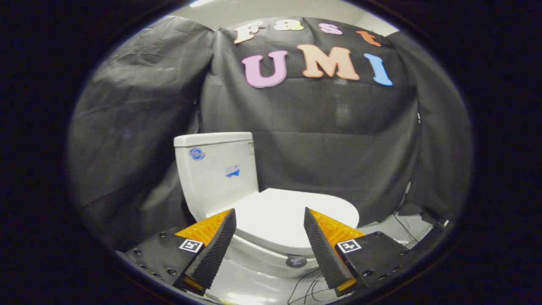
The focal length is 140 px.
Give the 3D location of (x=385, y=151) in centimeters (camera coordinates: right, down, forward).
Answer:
(69.0, -4.8, 66.0)

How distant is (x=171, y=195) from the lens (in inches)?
19.21

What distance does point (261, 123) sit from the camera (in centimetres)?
77.8

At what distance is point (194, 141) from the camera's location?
0.374 metres

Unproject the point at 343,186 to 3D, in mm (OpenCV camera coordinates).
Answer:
(414, 194, 740)

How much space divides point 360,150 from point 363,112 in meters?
0.262

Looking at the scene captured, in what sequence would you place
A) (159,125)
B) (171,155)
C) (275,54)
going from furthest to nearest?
(275,54)
(171,155)
(159,125)

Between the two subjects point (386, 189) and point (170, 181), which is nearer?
point (170, 181)

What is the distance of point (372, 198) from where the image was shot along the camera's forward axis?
0.697 meters

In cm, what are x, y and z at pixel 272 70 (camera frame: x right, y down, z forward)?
(-1.3, -61.2, 68.6)

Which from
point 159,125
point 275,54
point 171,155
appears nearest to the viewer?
point 159,125

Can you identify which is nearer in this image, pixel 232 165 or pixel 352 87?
pixel 232 165

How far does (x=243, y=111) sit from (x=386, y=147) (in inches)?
36.77

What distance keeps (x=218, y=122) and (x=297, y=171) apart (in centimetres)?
60.2

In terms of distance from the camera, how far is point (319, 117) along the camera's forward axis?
2.321 feet

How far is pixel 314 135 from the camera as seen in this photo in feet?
2.399

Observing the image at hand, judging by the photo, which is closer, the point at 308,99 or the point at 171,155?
the point at 171,155

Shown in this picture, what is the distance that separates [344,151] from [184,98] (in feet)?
3.223

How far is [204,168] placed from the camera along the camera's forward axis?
1.357 feet

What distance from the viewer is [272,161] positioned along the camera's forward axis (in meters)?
0.798

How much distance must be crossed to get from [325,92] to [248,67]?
0.526 metres

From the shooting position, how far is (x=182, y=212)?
1.665 ft

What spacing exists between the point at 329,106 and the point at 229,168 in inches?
24.79
